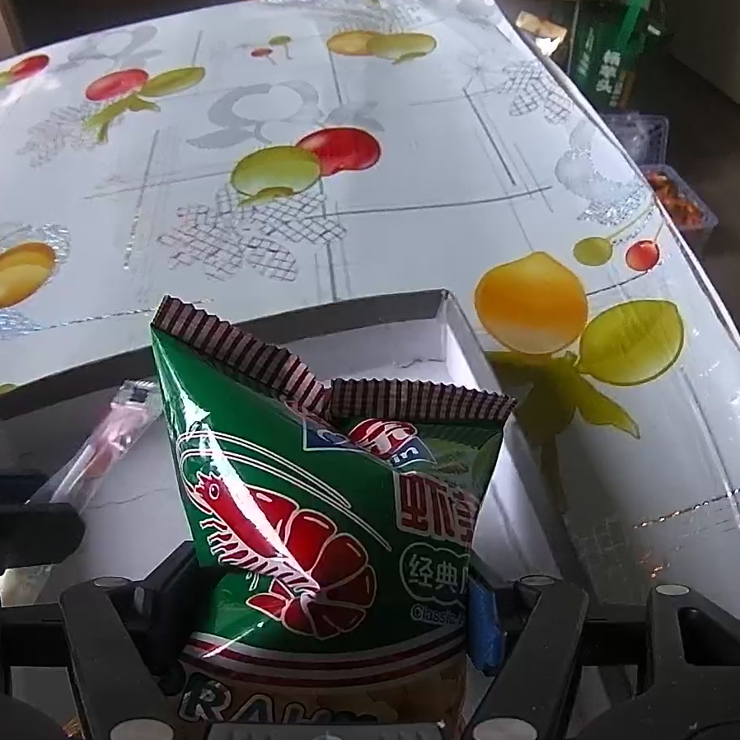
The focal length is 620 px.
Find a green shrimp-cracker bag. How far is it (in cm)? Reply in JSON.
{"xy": [334, 501], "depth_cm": 10.7}
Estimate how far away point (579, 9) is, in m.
1.059
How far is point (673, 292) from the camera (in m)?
0.232
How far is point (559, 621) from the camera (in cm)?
8.0
